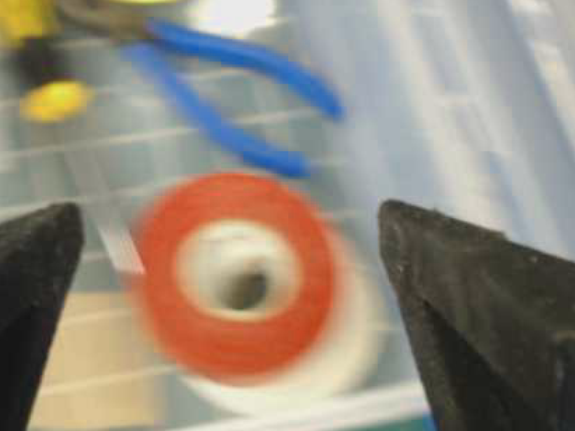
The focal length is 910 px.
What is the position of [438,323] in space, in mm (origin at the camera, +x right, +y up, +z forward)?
(22, -16, 134)

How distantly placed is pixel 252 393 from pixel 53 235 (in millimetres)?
202

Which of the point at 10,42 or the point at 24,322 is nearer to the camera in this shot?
the point at 24,322

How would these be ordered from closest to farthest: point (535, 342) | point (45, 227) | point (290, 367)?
point (535, 342) → point (45, 227) → point (290, 367)

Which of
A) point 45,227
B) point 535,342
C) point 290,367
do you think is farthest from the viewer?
point 290,367

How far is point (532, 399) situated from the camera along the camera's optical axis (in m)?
0.097

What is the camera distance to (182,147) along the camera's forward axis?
1.273 feet

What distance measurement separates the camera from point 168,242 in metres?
0.331

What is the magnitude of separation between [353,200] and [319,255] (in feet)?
0.193

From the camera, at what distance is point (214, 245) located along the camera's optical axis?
334 mm

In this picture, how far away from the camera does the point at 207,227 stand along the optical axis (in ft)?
1.101

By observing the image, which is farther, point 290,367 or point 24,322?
point 290,367

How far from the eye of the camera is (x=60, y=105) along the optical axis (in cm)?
37.5

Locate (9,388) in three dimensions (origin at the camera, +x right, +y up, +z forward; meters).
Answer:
(-0.038, -0.024, 0.124)

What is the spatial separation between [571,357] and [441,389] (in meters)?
0.044

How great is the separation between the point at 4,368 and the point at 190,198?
0.214 meters

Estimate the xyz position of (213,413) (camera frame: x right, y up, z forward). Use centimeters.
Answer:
(-2.8, -7.4, 34.1)

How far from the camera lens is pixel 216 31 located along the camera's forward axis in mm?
414

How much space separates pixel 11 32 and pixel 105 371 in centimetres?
15.1

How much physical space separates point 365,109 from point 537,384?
0.310 meters

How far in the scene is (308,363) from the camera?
0.327 m

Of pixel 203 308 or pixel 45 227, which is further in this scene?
pixel 203 308

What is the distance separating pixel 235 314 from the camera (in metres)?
0.321
